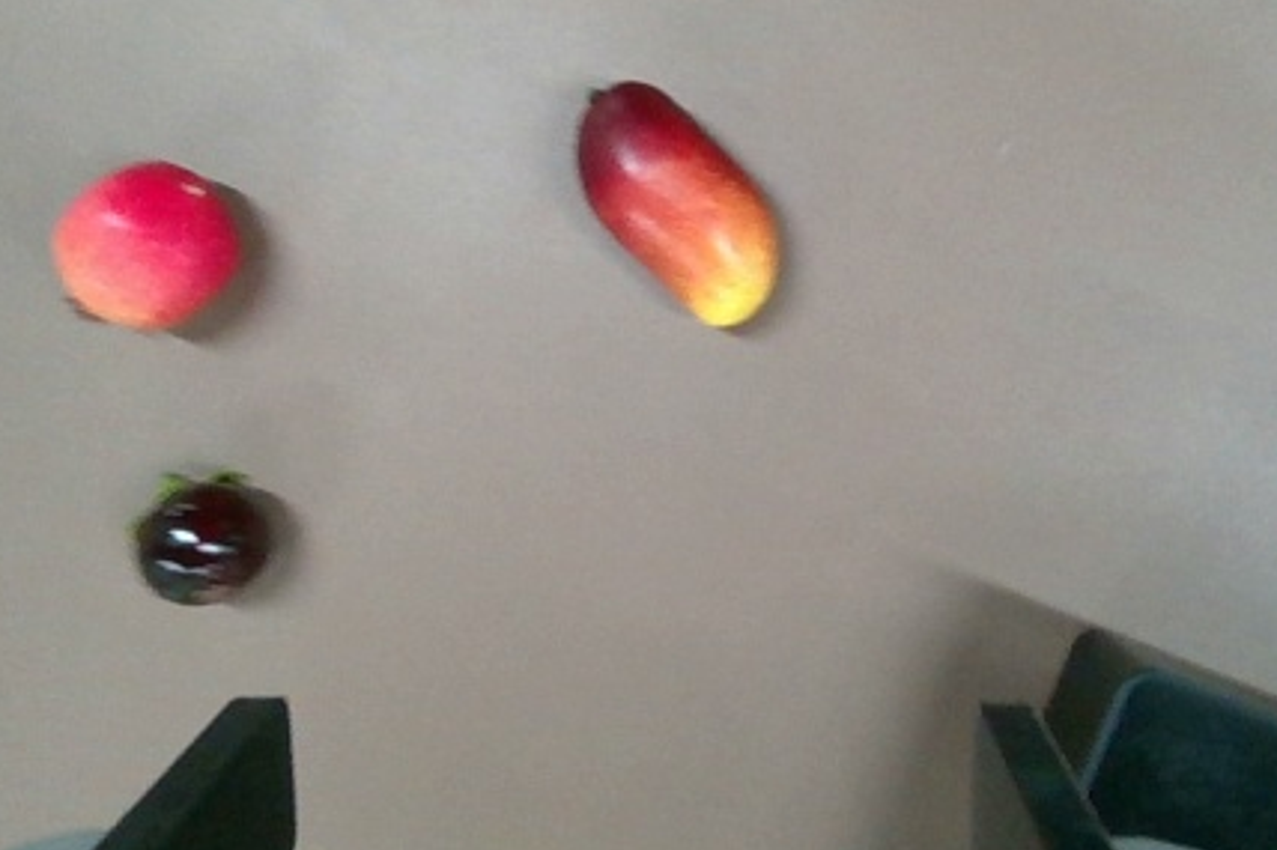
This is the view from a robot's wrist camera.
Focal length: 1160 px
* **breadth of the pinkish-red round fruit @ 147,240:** 8.1 centimeters.
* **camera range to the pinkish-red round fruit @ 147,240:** 52.5 centimeters.
